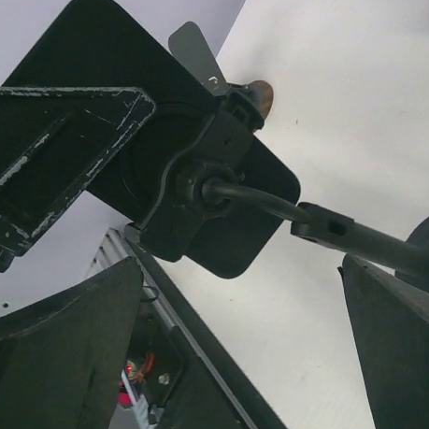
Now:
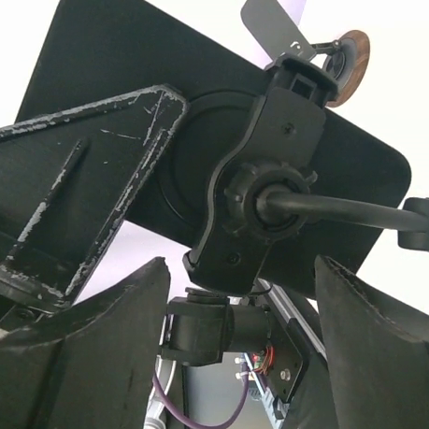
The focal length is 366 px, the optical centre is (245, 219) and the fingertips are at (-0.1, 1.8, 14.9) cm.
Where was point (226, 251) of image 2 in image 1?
[169, 221]
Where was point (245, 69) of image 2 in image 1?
[201, 92]
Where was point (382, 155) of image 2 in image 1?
[282, 172]
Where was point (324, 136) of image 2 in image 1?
[248, 152]
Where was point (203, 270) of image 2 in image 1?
[148, 234]
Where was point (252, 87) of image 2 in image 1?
[204, 106]
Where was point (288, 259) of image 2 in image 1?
[208, 240]
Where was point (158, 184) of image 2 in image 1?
[118, 164]
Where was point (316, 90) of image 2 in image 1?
[248, 118]
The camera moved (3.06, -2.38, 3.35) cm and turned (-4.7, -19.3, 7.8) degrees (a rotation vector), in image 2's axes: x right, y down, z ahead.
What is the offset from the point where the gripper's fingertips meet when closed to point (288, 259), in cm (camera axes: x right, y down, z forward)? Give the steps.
In image 1: (208, 240)
Lens distortion: small
Corrected for the turn = (208, 240) rotated by (4.7, 19.3, -7.8) degrees = (334, 206)
Disparity in y = 206 − 259 = -53 px
Pixels from centre = 206 − 219 = -13 px
Depth = (focal length × move down − pixels from centre × move ahead) / disparity = (366 × (-2.38) − (-13) × 3.35) / (-53) = (-871.08 − (-43.55)) / (-53) = -827.53 / (-53) = 15.6 cm
Right of the camera = (x − centre x) × depth / focal length = (288 − 245) × 15.6 / 366 = 1.8 cm
Down from the camera = (y − centre y) × depth / focal length = (259 − 219) × 15.6 / 366 = 1.7 cm
From the fingertips = (right, down, depth) − fingertips = (1.8, 1.7, 15.6) − (-0.1, 1.8, 14.9) = (1.9, -0.1, 0.7) cm
Between the fingers? yes
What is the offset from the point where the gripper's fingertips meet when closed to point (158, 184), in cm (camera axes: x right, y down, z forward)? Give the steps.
In image 1: (118, 164)
Lens distortion: small
Corrected for the turn = (118, 164) rotated by (4.7, 19.3, -7.8) degrees = (237, 146)
Disparity in x = 237 − 158 = 79 px
Pixels from centre = 237 − 245 = -8 px
Depth = (focal length × move right − pixels from centre × move ahead) / disparity = (366 × 3.06 − (-8) × 3.35) / 79 = (1119.96 − (-26.8)) / 79 = 1146.76 / 79 = 14.5 cm
Right of the camera = (x − centre x) × depth / focal length = (158 − 245) × 14.5 / 366 = -3.4 cm
Down from the camera = (y − centre y) × depth / focal length = (184 − 219) × 14.5 / 366 = -1.4 cm
From the fingertips = (right, down, depth) − fingertips = (-3.4, -1.4, 14.5) − (-0.1, 1.8, 14.9) = (-3.3, -3.2, -0.4) cm
Between the fingers? no
